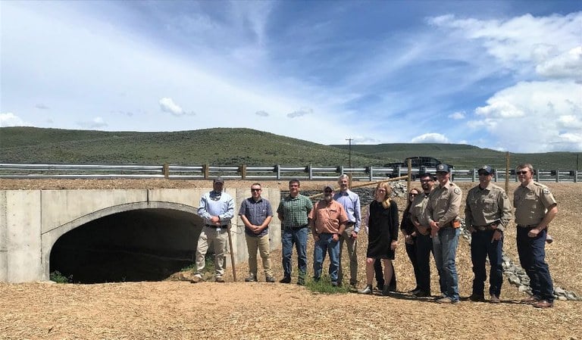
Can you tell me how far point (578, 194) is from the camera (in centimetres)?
2192

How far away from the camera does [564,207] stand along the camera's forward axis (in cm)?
1944

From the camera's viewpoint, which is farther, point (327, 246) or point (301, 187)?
point (301, 187)

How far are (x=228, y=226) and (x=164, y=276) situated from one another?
7.31m

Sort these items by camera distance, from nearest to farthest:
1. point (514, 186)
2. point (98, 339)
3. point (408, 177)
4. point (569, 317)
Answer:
point (98, 339) → point (569, 317) → point (408, 177) → point (514, 186)

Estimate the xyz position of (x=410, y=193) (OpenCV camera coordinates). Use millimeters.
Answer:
(2080, 409, 7949)

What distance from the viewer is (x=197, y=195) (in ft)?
41.2

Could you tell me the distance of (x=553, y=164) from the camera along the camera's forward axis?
7369 centimetres

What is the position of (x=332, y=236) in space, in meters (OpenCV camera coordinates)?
(0.71, 1.14, 7.82)

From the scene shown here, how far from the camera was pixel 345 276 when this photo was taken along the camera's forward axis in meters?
11.2

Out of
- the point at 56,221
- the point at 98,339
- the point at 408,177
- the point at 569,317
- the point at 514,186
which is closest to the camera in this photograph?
the point at 98,339

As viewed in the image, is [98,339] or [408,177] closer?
[98,339]

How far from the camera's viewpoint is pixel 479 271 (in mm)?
7188

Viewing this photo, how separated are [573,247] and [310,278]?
10.7 metres

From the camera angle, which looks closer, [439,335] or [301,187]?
[439,335]

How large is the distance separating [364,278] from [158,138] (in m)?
56.7

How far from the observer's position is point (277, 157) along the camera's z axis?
5006 centimetres

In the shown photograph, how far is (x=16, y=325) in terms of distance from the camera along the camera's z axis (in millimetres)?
5676

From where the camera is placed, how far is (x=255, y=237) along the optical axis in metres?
8.61

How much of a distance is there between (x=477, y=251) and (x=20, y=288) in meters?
7.83

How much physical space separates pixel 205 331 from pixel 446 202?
12.8 ft

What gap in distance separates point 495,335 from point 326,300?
2.40 metres

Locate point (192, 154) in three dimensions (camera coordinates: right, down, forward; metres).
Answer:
(-11.22, -1.82, 52.12)
